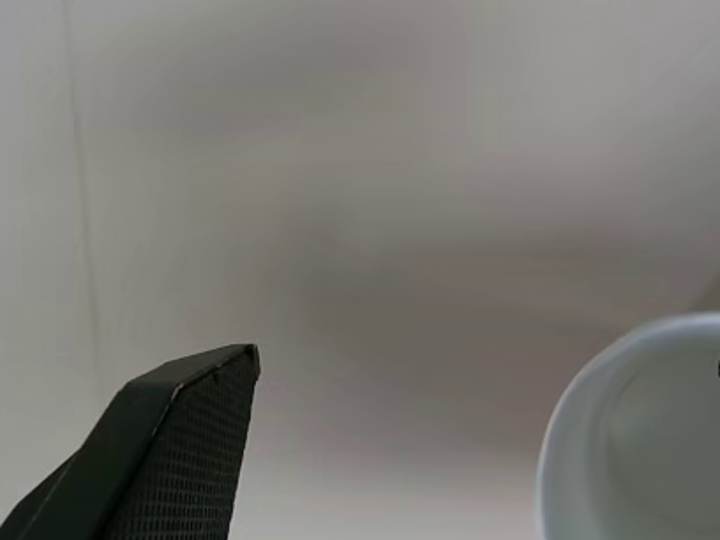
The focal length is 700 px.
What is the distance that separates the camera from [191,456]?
77mm

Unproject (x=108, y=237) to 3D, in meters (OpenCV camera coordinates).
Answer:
(-0.099, -0.013, 0.284)

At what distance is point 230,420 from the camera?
9.3cm

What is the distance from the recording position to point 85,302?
287mm

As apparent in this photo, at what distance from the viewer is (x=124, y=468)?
0.210ft

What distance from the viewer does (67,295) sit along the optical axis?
29.0 centimetres

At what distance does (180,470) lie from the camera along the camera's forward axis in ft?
0.24

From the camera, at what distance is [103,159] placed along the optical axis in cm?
28.4

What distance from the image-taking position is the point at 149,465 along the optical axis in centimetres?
6.6

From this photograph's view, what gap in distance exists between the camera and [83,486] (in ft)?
0.21
